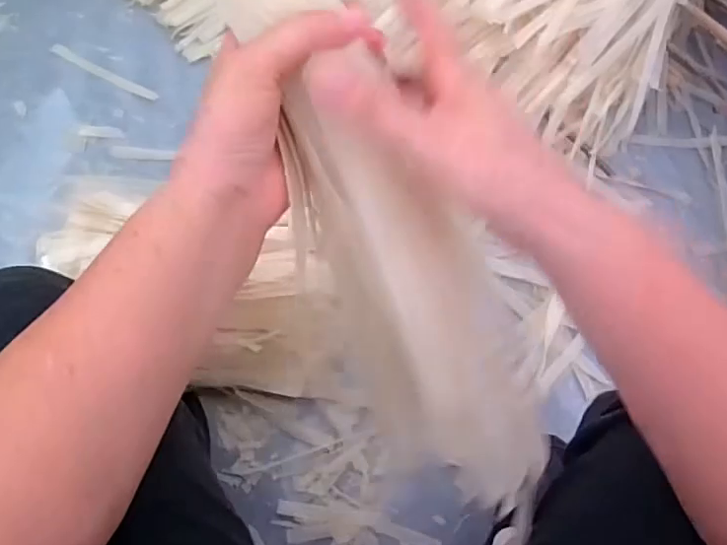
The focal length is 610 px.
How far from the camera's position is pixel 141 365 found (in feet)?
0.753

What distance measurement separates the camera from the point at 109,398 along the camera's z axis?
0.221 metres

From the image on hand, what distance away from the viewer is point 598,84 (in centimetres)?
83.4

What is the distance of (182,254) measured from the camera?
0.247m

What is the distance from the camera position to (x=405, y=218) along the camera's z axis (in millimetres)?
282

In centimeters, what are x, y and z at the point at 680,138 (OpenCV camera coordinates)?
(54.3, -24.5, 92.8)

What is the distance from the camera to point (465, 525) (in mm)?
689

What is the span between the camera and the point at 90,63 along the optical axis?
2.908 ft

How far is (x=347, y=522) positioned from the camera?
691 millimetres

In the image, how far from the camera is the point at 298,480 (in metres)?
0.694
